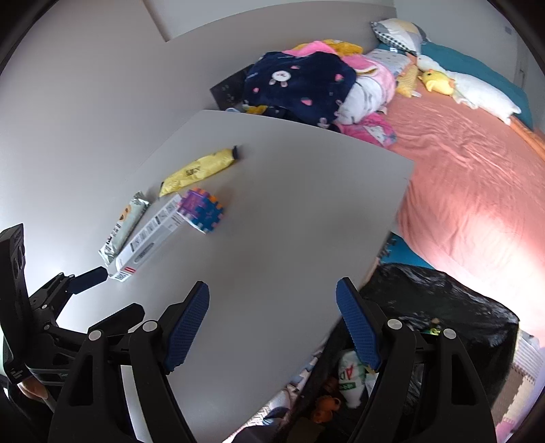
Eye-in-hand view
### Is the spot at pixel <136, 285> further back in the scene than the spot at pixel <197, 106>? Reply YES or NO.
NO

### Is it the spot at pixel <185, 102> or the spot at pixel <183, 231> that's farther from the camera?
the spot at pixel <185, 102>

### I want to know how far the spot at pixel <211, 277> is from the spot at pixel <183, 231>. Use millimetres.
85 millimetres

